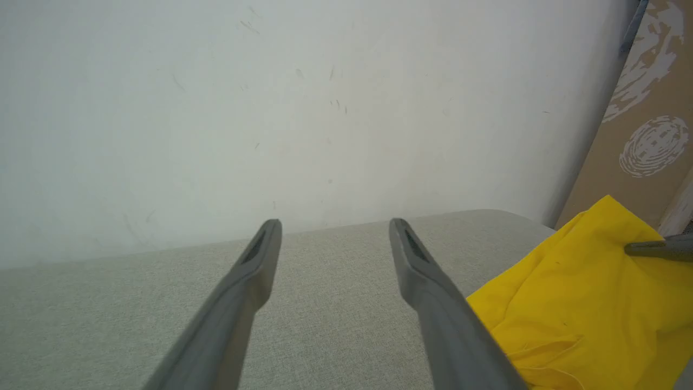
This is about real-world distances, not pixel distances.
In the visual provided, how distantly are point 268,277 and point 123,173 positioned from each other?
50.4 cm

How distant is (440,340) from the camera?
6.2 centimetres

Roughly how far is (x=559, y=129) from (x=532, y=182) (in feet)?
0.60

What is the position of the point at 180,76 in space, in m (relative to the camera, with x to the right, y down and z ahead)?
(-0.267, -0.178, 0.424)

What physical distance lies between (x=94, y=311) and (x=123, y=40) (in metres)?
0.37

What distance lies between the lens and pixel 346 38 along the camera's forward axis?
50.0 centimetres

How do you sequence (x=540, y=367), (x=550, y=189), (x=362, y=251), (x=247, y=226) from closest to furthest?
(x=540, y=367)
(x=362, y=251)
(x=247, y=226)
(x=550, y=189)

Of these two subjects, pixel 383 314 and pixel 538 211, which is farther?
pixel 538 211

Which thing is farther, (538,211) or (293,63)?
(538,211)

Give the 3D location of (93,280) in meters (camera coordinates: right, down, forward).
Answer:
(-0.302, 0.113, 0.308)

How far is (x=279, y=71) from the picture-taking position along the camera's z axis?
18.74 inches

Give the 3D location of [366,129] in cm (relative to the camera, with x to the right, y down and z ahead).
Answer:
(4.6, -12.6, 58.1)

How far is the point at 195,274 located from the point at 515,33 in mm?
836

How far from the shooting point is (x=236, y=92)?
0.46m

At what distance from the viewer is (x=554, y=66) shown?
0.73 meters

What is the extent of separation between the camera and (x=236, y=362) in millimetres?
62

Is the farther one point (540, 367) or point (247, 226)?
point (247, 226)

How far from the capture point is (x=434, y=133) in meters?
0.65

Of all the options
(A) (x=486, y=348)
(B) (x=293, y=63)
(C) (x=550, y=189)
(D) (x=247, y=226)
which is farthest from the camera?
(C) (x=550, y=189)

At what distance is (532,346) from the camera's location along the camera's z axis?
206 mm

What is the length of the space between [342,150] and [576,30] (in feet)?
2.49

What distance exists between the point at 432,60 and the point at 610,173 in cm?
71.2

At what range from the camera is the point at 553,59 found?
0.72m
